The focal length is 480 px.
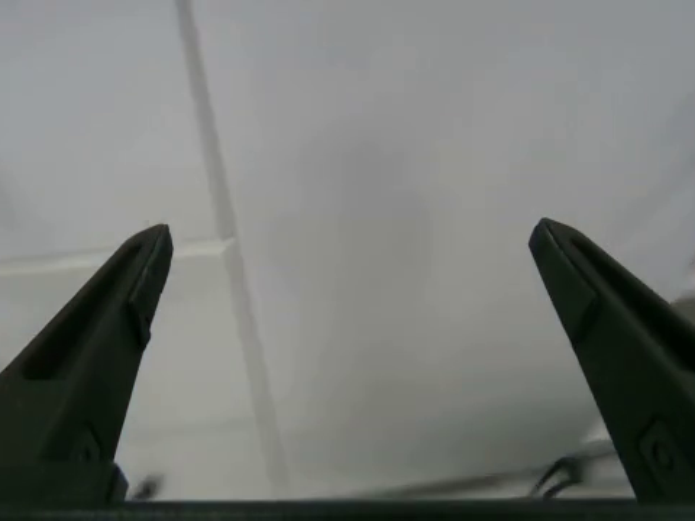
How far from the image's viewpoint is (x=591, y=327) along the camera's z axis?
0.355 ft

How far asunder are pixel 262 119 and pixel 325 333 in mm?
182

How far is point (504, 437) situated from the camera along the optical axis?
542mm

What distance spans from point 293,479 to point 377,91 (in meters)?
0.43

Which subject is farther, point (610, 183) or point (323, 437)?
point (323, 437)

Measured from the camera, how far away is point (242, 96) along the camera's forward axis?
0.823 feet

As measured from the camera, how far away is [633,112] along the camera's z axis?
30.3cm

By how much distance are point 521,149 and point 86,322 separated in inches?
10.97

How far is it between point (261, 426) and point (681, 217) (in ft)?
1.29

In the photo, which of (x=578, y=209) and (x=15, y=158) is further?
(x=578, y=209)

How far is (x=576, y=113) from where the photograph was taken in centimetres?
29.5

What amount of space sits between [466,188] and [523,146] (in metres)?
0.04

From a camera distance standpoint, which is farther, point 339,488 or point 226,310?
point 339,488

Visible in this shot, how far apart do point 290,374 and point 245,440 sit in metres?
0.11

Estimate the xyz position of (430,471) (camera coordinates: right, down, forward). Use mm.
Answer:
(98, 250, 563)

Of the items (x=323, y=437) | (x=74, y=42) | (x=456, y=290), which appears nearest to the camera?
(x=74, y=42)

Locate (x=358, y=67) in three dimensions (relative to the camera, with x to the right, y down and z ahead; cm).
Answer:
(0.5, -10.2, 25.2)

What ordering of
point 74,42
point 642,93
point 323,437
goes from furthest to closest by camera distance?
point 323,437 > point 642,93 > point 74,42

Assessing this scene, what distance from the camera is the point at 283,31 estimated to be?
9.24 inches

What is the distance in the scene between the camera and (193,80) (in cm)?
24.3

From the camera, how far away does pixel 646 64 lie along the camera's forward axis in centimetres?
28.4

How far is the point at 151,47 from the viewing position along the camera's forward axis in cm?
23.0

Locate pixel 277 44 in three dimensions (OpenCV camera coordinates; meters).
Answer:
(-0.036, -0.109, 0.238)
